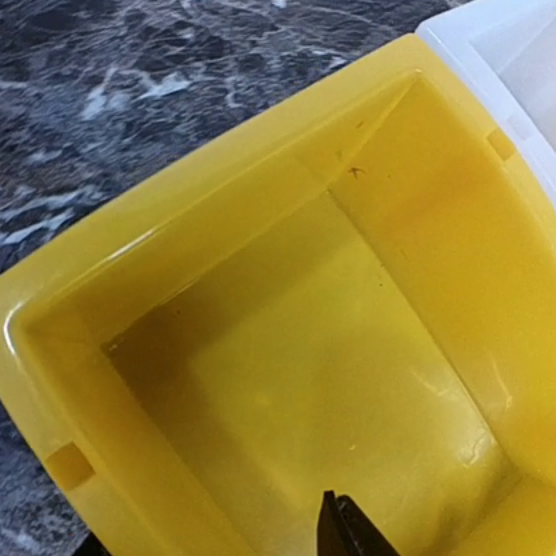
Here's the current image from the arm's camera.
- To aim at the yellow bin @ (347, 300), where should the TCP go, across and up or down (mm)? Number only. Positive means right and up.
= (41, 16)
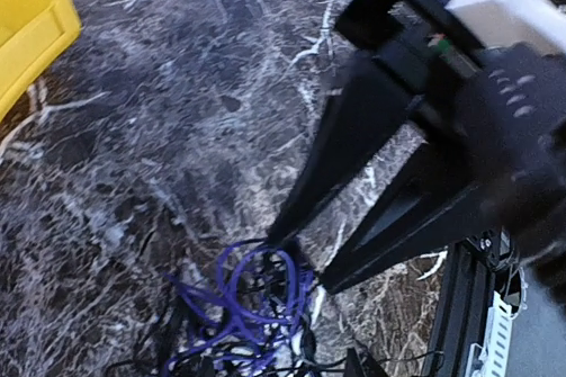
- To aim at the yellow bin @ (0, 17), where should the TCP go, across and up or down (mm)? Number only. Count right and up as positive.
= (-190, 98)
